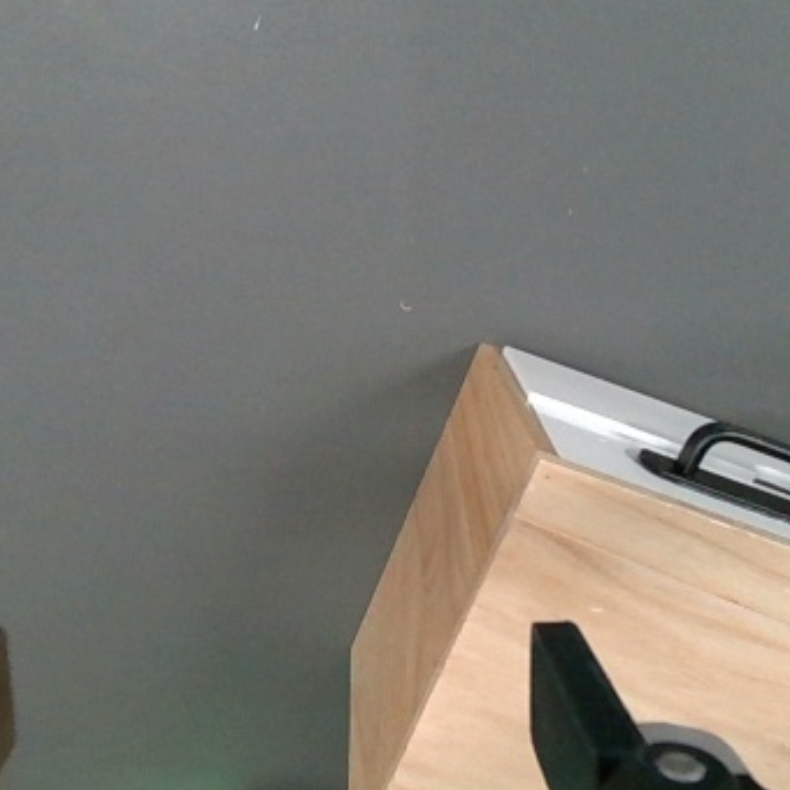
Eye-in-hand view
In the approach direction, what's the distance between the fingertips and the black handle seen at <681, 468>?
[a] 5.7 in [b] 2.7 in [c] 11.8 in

c

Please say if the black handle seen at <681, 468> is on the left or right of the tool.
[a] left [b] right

b

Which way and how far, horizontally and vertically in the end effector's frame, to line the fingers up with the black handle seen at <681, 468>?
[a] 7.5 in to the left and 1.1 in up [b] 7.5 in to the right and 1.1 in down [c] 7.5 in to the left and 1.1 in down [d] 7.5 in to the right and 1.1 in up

b

